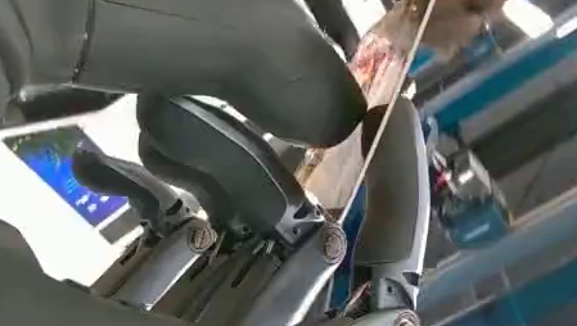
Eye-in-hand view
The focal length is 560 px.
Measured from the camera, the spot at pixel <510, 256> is 261.9 cm away.
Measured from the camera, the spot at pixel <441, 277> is 272.6 cm away.
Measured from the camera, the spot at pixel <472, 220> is 239.1 cm away.
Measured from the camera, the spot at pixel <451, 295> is 280.6 cm away.
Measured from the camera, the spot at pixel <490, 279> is 272.1 cm away.
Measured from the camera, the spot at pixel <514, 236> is 253.9 cm away.
